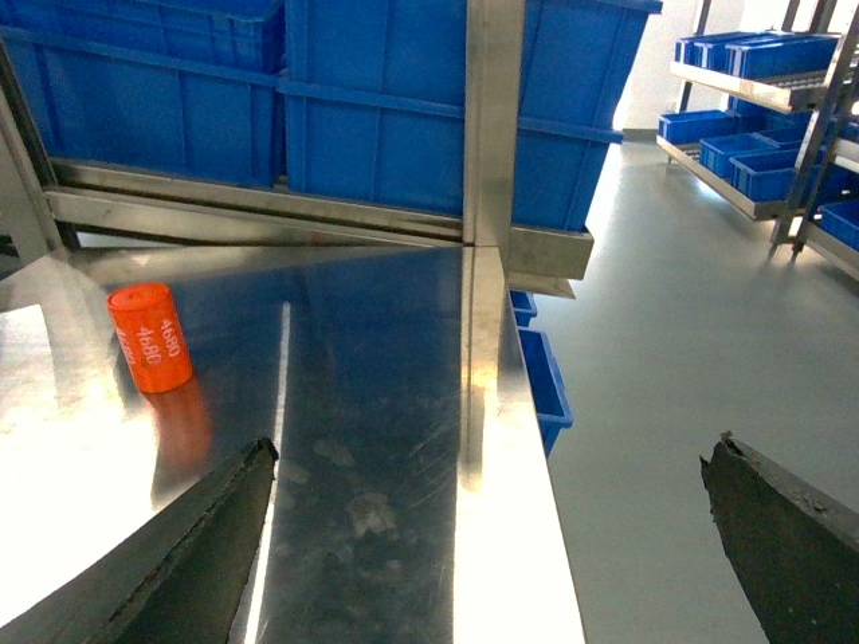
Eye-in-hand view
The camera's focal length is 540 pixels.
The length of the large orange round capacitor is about 92 millimeters.
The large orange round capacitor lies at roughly 422 millimeters from the camera.
